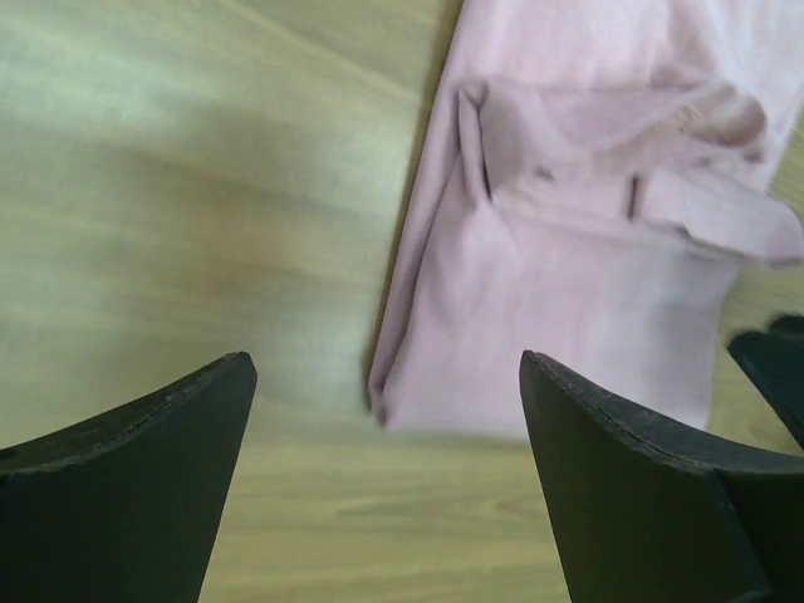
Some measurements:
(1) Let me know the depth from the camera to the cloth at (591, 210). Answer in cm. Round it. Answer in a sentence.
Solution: As far as I can tell, the cloth is 24cm from the camera.
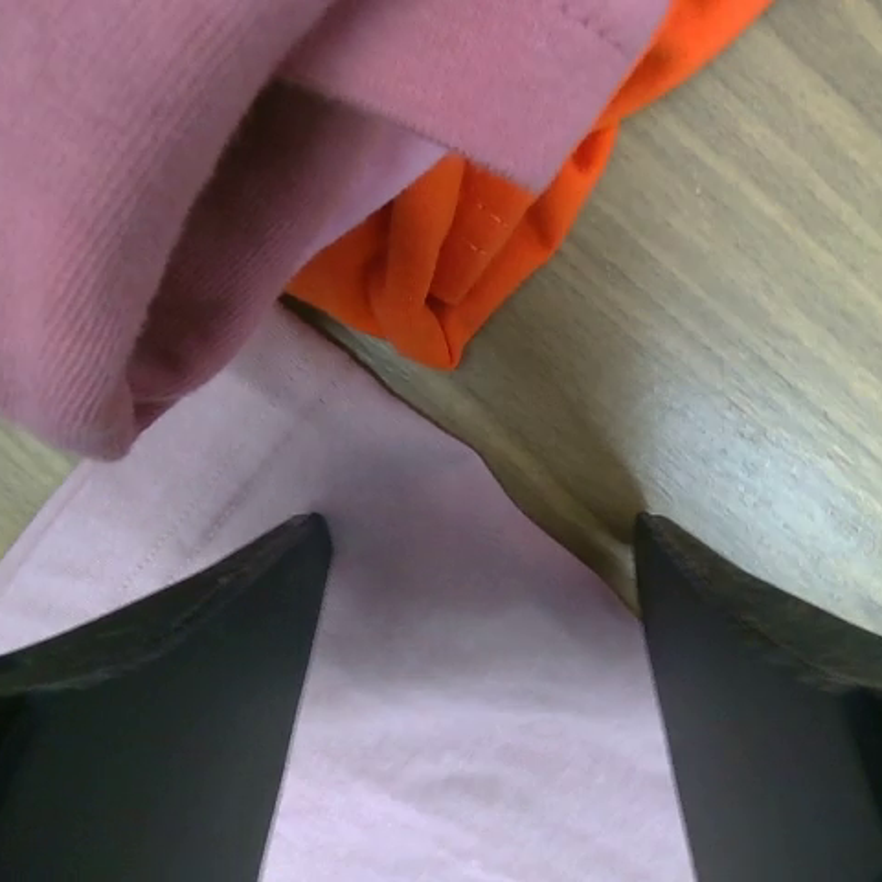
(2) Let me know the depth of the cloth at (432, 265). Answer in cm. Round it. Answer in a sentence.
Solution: As far as I can tell, the cloth at (432, 265) is 12cm from the camera.
